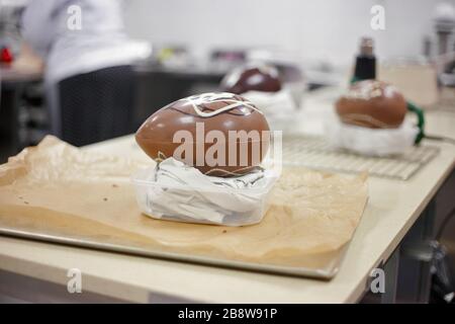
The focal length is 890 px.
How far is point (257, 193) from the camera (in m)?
1.278
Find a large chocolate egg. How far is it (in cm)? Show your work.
Pixel: (208, 134)
Edge pixels: (138, 131), (269, 137)
Apparent size = √((269 - 138)² + (137 - 131)²) = 131 px
True size ≈ 19.5 cm
Depth = focal length · true size / apparent size = 890 · 19.5 / 131 = 132.5 cm
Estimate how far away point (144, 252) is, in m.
1.209
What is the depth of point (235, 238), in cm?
123.1
